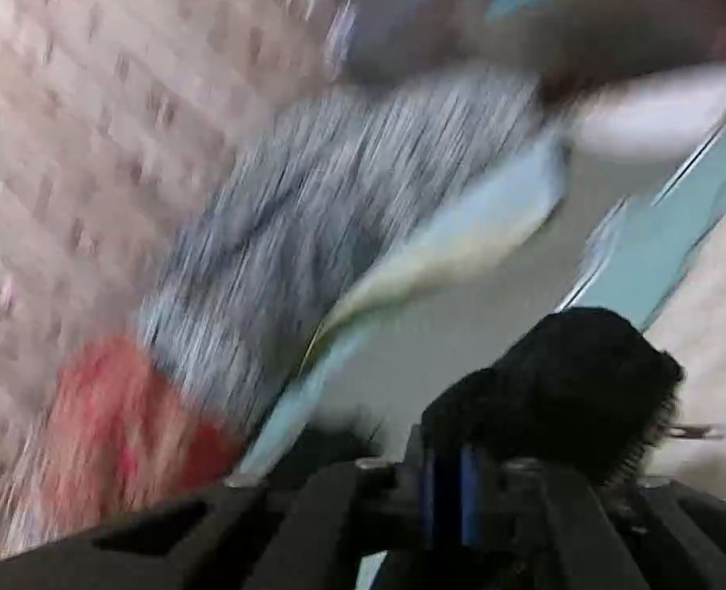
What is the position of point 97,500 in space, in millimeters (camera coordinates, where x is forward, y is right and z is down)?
(580, -296, 219)

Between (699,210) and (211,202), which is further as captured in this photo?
(211,202)

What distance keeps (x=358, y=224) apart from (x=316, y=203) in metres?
0.063

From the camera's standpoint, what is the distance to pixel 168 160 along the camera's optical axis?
45.06 inches

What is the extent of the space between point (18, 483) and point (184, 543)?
0.939 m

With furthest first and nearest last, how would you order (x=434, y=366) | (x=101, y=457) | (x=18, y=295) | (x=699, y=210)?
1. (x=18, y=295)
2. (x=101, y=457)
3. (x=434, y=366)
4. (x=699, y=210)

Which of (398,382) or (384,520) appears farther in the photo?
(398,382)

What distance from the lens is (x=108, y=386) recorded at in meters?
0.635

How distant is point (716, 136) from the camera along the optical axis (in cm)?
35.1

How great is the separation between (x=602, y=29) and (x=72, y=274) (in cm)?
105.7

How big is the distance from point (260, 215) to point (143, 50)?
2.097 ft

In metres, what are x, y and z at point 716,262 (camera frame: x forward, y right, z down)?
(0.270, 0.181, -0.018)

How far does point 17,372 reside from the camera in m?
1.106

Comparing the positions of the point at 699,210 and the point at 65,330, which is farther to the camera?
the point at 65,330

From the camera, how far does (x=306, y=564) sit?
2.62 inches

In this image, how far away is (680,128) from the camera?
0.400 metres

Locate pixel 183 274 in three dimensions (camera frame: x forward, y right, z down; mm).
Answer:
(695, -216, -25)

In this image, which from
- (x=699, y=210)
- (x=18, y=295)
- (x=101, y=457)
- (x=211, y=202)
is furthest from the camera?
(x=18, y=295)

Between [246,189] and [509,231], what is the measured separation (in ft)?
1.318

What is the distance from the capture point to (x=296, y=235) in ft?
2.086

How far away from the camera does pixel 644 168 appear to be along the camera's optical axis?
400 millimetres

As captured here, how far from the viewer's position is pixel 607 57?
1.806 ft

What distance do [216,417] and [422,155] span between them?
1.123 feet
